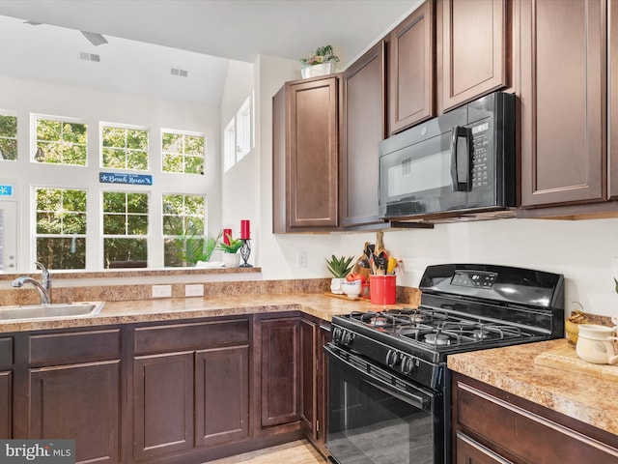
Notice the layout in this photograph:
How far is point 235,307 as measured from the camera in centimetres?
225

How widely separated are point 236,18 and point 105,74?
183 inches

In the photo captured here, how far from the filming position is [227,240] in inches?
124

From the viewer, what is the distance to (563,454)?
947 mm

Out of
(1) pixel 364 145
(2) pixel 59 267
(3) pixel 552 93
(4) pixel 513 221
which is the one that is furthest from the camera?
(2) pixel 59 267

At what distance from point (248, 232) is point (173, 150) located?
462 cm

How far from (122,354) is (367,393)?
4.14 ft

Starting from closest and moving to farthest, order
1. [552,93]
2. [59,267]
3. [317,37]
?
[552,93]
[317,37]
[59,267]

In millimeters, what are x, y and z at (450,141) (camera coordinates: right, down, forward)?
(566, -361, 1569)

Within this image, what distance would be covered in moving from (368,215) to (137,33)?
2.02 meters

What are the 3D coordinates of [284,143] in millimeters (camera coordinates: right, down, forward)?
(-175, -626, 2779)

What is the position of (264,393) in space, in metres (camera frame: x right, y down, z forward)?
(-0.27, 0.96, 2.33)

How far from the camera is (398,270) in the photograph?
2535mm

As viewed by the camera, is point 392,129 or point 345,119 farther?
point 345,119

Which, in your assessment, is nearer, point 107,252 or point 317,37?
point 317,37

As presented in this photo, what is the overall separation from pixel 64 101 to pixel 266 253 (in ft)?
17.0

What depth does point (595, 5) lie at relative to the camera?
3.77 ft

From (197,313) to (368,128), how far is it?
142 centimetres

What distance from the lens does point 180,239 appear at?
22.2ft

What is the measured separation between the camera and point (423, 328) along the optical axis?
164 centimetres

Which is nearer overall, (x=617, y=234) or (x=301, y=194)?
(x=617, y=234)

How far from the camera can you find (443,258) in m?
2.20

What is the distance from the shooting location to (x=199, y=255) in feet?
20.8
